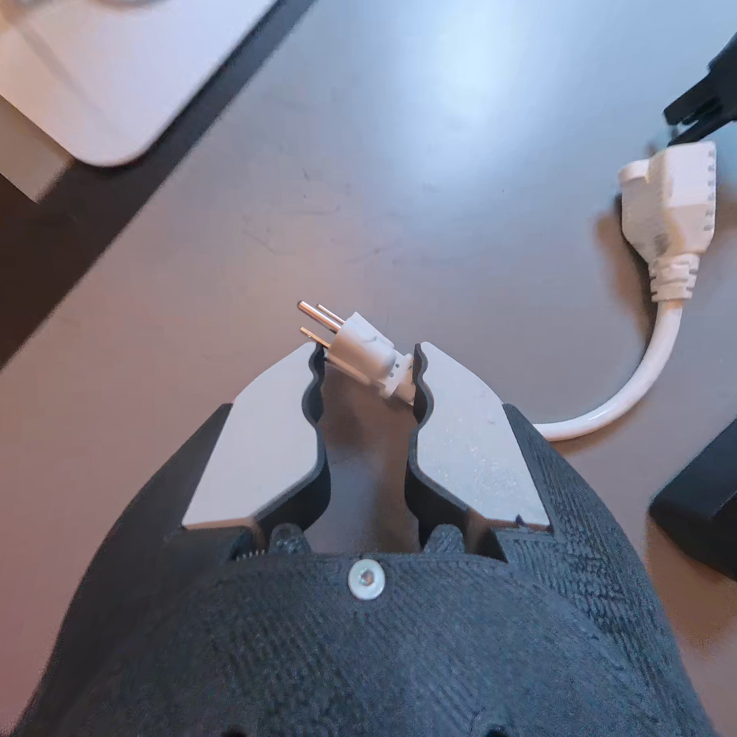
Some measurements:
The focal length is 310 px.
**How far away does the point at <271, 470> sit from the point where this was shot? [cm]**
Its depth is about 7.2 cm.

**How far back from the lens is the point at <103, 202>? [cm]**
The depth is 16.5 cm.

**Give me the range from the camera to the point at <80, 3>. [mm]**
166 mm from the camera.

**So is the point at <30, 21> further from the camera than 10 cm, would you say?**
yes

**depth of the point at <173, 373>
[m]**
The camera is 0.160 m from the point at <173, 373>.

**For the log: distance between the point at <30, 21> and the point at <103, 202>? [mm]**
105 mm

